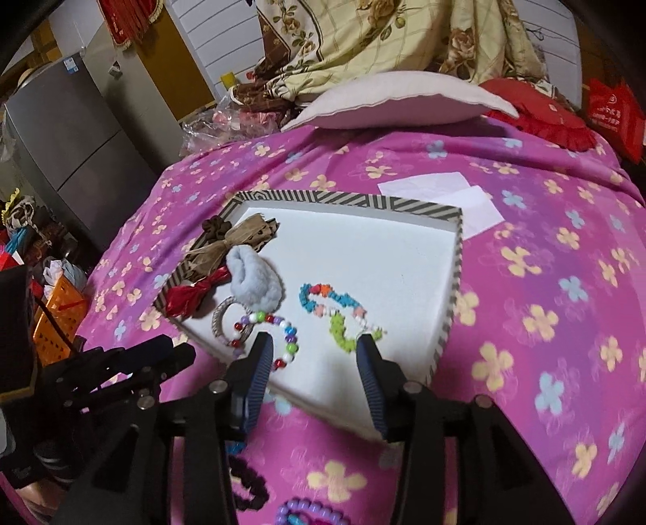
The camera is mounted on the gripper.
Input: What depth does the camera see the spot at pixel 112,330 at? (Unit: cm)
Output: Around 34.8 cm.
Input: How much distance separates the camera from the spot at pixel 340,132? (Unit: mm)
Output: Around 461 mm.
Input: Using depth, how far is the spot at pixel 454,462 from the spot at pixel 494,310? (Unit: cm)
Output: Around 13.9 cm.
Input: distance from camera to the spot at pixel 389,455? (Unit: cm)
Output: Around 14.8 cm.
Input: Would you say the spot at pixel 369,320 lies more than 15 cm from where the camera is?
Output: Yes.
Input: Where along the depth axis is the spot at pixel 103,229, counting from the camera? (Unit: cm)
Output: Around 95.8 cm.
